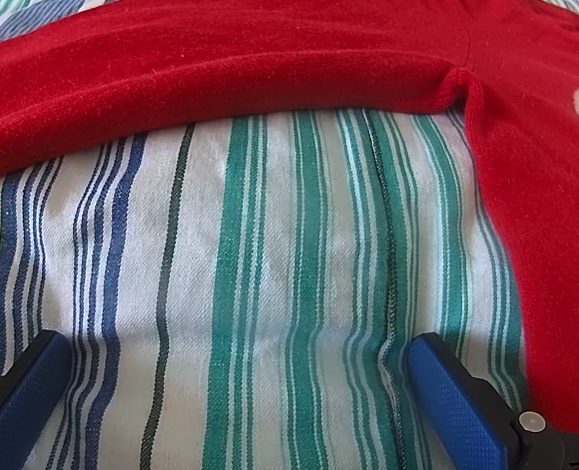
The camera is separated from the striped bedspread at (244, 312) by 8.9 centimetres.
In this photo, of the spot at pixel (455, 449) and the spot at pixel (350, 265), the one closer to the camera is the spot at pixel (455, 449).
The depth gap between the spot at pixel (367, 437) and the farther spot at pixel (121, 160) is 2.5 centimetres.
